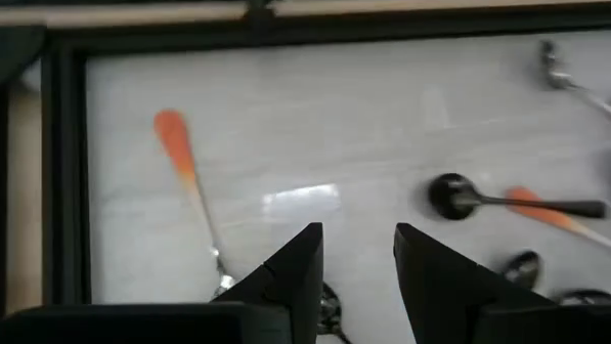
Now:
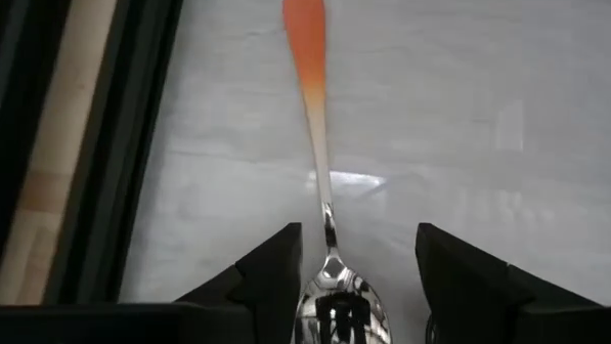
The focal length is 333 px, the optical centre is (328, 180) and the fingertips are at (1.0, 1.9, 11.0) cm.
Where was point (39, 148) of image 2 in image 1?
[11, 263]
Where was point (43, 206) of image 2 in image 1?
[24, 301]
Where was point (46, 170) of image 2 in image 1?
[20, 276]
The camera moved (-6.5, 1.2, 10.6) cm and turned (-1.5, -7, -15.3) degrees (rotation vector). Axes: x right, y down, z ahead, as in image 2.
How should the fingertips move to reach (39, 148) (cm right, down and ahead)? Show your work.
In image 1: (11, 263)
Lens distortion: small
Without the rotation = (11, 263) rotated by (1.5, 7, 15.3) degrees = (73, 174)
Parallax in x = 73 − 39 = 34 px
Pixels from centre = 73 − 328 = -255 px
Depth = (focal length × move right − pixels from centre × move ahead) / parallax = (333 × (-6.5) − (-255) × 10.6) / 34 = (-2164.5 − (-2703)) / 34 = 538.5 / 34 = 15.8 cm
Right of the camera ≈ -13.9 cm
Down from the camera ≈ -1.5 cm
Offset = (right, down, depth) − fingertips = (-13.9, -1.5, 15.8) − (1.0, 1.9, 11.0) = (-14.9, -3.4, 4.8) cm
Between the fingers? no
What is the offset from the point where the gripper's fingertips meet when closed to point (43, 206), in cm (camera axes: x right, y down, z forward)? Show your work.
In image 1: (24, 301)
Lens distortion: small
Without the rotation = (24, 301) rotated by (1.5, 7, 15.3) degrees = (75, 210)
Parallax in x = 75 − 43 = 32 px
Pixels from centre = 75 − 328 = -253 px
Depth = (focal length × move right − pixels from centre × move ahead) / parallax = (333 × (-6.5) − (-253) × 10.6) / 32 = (-2164.5 − (-2681.8)) / 32 = 517.3 / 32 = 16.2 cm
Right of the camera ≈ -14.1 cm
Down from the camera ≈ 1.3 cm
Offset = (right, down, depth) − fingertips = (-14.1, 1.3, 16.2) − (1.0, 1.9, 11.0) = (-15.1, -0.6, 5.2) cm
Between the fingers? no
